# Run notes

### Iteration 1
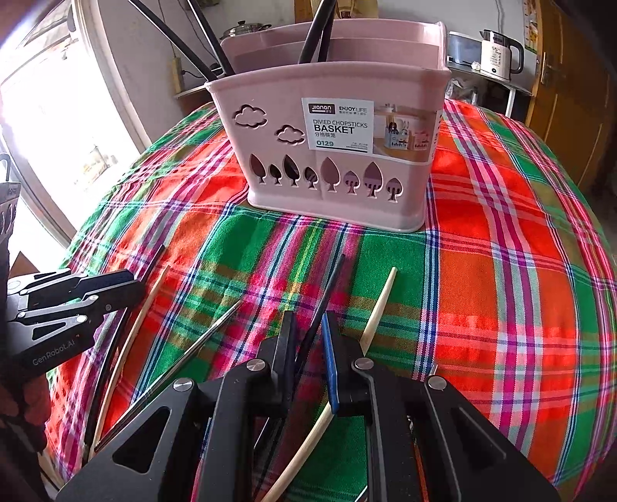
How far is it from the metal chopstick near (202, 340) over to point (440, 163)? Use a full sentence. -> The metal chopstick near (202, 340) and point (440, 163) are 0.252 m apart.
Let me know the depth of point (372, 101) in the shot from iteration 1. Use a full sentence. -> The depth of point (372, 101) in the shot from iteration 1 is 0.094 m.

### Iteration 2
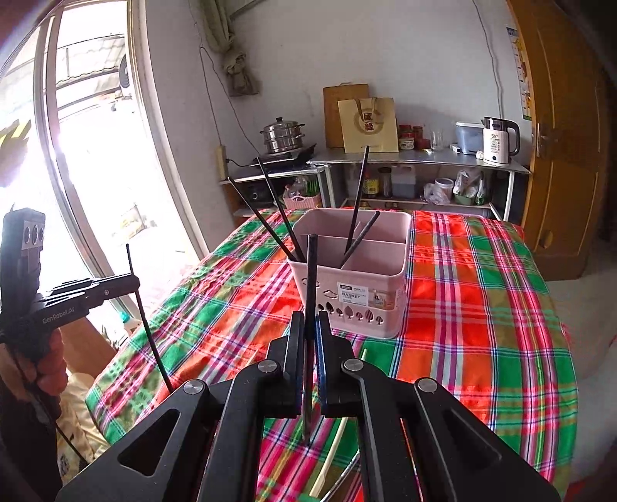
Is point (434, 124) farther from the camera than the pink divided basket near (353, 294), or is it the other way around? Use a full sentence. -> In this photo, of point (434, 124) and the pink divided basket near (353, 294), the more distant one is point (434, 124).
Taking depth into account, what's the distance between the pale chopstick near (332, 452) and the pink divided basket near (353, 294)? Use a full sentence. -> The pale chopstick near (332, 452) and the pink divided basket near (353, 294) sit about 0.188 m from each other.
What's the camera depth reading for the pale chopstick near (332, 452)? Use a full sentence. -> The distance between the lens and the pale chopstick near (332, 452) is 0.187 m.
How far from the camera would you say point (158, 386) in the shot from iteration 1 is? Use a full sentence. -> The camera sees point (158, 386) in the shot from iteration 1 at a depth of 0.115 m.
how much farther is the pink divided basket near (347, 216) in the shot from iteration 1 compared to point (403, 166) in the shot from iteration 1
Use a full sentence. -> Behind point (403, 166) in the shot from iteration 1, at a greater camera distance, sits the pink divided basket near (347, 216) in the shot from iteration 1, by 0.046 m.
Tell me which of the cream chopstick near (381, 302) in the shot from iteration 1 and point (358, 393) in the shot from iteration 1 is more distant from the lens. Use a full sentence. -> Of the cream chopstick near (381, 302) in the shot from iteration 1 and point (358, 393) in the shot from iteration 1, the more remote from the camera is the cream chopstick near (381, 302) in the shot from iteration 1.
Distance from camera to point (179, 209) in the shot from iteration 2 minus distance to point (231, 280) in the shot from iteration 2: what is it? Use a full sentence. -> Along the optical axis, point (179, 209) in the shot from iteration 2 is offset behind point (231, 280) in the shot from iteration 2 by 0.841 m.
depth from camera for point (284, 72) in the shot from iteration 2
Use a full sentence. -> The depth of point (284, 72) in the shot from iteration 2 is 1.299 m.
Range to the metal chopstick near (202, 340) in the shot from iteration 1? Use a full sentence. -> Seen from the camera, the metal chopstick near (202, 340) in the shot from iteration 1 lies at a depth of 0.130 m.
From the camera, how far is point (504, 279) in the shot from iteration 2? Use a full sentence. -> Point (504, 279) in the shot from iteration 2 is at a depth of 0.317 m.
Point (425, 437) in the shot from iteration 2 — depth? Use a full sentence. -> The camera is separated from point (425, 437) in the shot from iteration 2 by 0.047 m.
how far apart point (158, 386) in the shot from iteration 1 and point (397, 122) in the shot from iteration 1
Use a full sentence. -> The Euclidean distance from point (158, 386) in the shot from iteration 1 to point (397, 122) in the shot from iteration 1 measures 0.207 m.
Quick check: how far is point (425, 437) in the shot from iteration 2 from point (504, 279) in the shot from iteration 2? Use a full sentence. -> Point (425, 437) in the shot from iteration 2 and point (504, 279) in the shot from iteration 2 sit about 0.421 m from each other.
